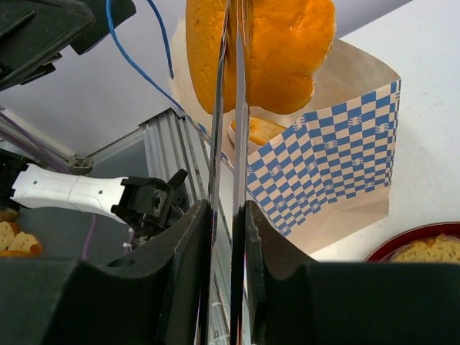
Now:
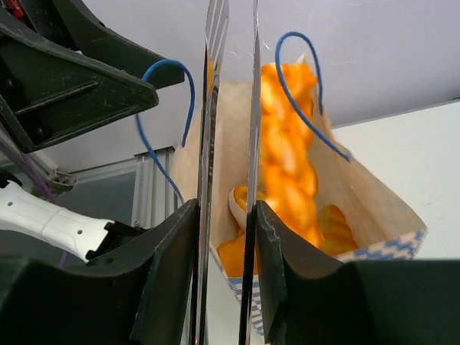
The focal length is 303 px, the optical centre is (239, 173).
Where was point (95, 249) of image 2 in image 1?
[117, 203]
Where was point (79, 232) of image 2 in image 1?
[100, 192]
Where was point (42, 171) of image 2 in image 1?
[62, 160]
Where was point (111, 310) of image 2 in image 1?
on the gripper
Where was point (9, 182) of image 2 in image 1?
[29, 164]
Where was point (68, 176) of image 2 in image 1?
[86, 160]
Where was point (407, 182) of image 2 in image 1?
hidden
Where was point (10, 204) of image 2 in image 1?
[35, 182]
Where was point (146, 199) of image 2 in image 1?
[158, 161]
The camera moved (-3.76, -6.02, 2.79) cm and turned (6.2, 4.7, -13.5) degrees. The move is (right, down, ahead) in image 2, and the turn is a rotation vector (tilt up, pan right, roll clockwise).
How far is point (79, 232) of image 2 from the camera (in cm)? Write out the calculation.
In image 1: (100, 192)
Lens distortion: small
With the camera's turn undone = (100, 192) rotated by (-6.2, -4.7, 13.5) degrees = (63, 189)
Parallax in y = 189 − 232 = -43 px
Pixels from centre = 189 − 173 = 16 px
Depth = (focal length × move down − pixels from centre × move ahead) / parallax = (303 × (-6.02) − 16 × 2.79) / (-43) = (-1824.06 − 44.64) / (-43) = -1868.7 / (-43) = 43.5 cm
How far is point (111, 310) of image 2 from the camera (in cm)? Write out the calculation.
In image 1: it moves with the camera, so can't triangulate
Depth ≈ 5.3 cm
